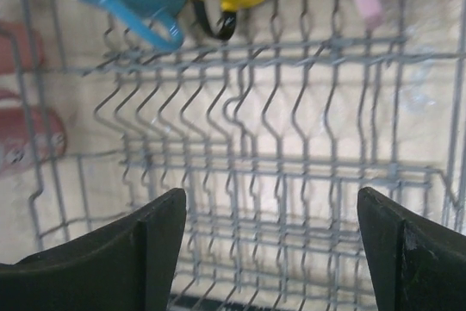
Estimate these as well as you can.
> If the blue handle at (114, 4) were pushed a little toward the left edge of the frame, would it get farther from the centre?
yes
> Which word wrongly describes where the pink cup at (4, 65) is relative to the blue handle at (114, 4), right or left?
right
> Does a leftward nudge carry the pink cup at (4, 65) away from the centre or toward the centre of the image?
away from the centre
